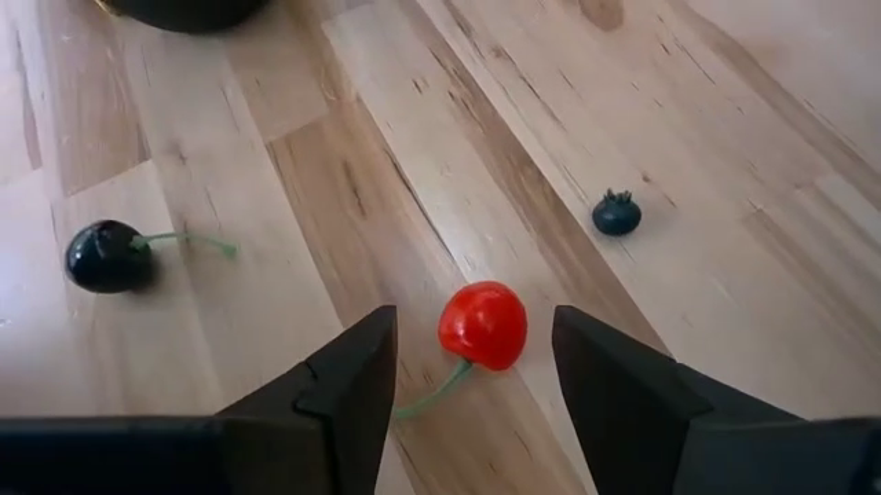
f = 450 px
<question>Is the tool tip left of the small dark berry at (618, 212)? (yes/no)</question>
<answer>Yes</answer>
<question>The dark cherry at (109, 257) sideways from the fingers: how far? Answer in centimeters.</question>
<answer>12.3 centimeters to the left</answer>
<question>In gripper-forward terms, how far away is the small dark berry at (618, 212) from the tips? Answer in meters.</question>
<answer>0.044 meters</answer>
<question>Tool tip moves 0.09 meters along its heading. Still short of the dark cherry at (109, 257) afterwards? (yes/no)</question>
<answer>No</answer>
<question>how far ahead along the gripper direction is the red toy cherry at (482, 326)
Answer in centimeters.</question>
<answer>1.6 centimeters</answer>
